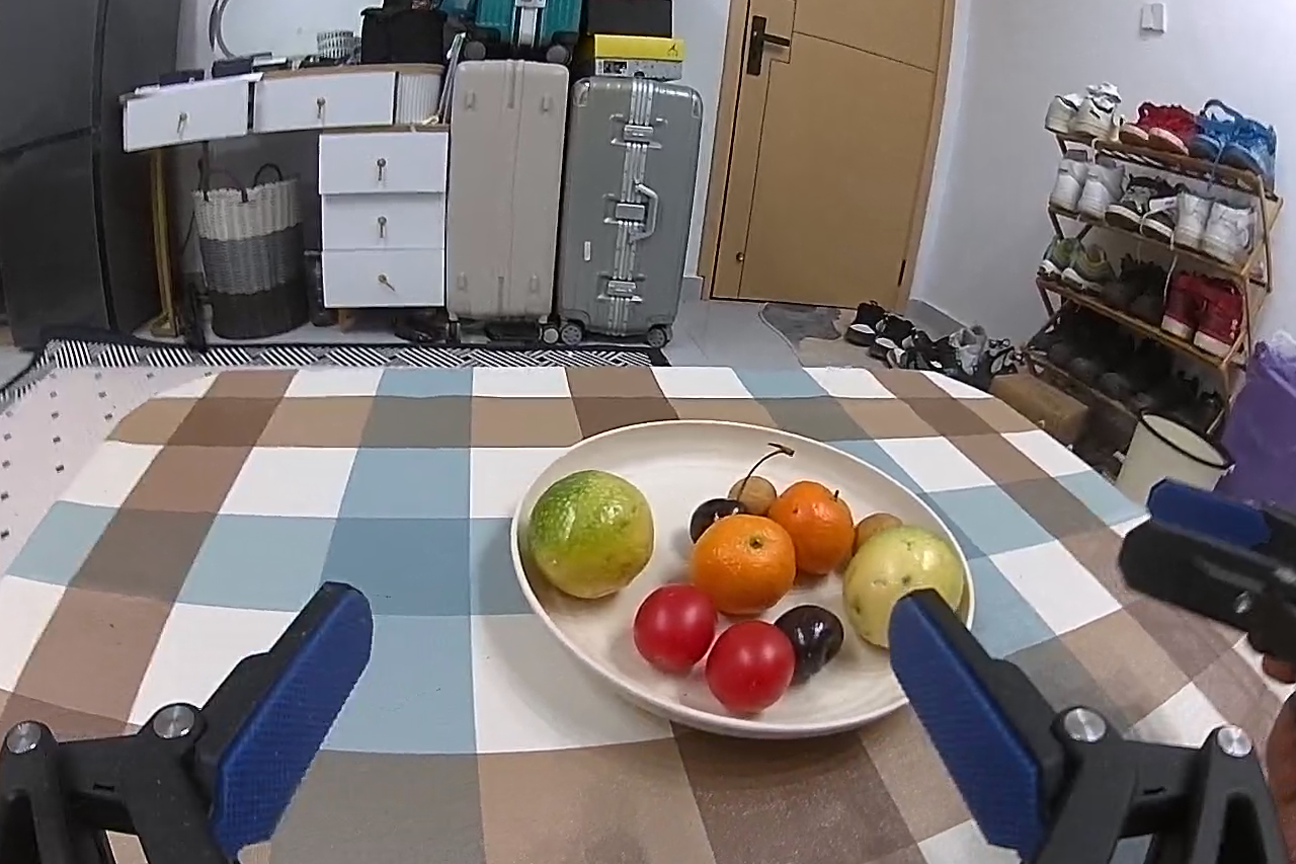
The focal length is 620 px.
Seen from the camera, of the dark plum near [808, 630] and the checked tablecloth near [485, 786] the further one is the dark plum.
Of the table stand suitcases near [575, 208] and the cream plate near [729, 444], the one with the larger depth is the table stand suitcases.
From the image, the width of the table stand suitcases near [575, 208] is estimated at 35.2cm.
